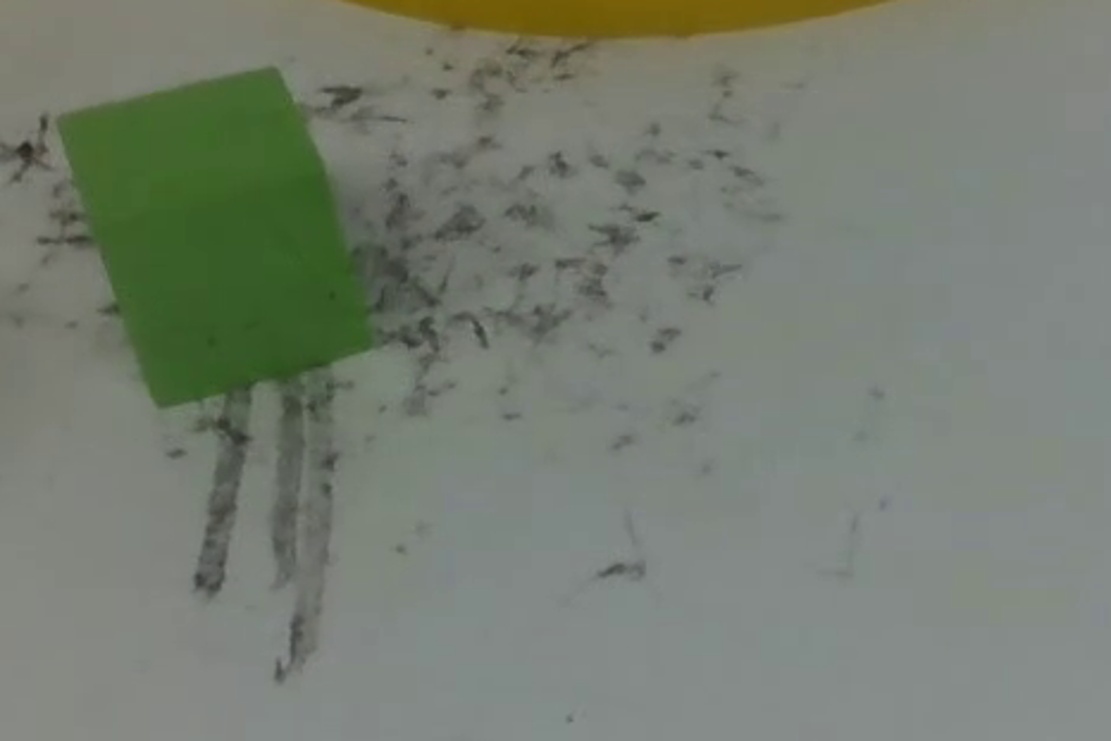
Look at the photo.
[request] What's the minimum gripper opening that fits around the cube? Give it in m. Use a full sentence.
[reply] Measured across, the cube comes to 0.036 m.
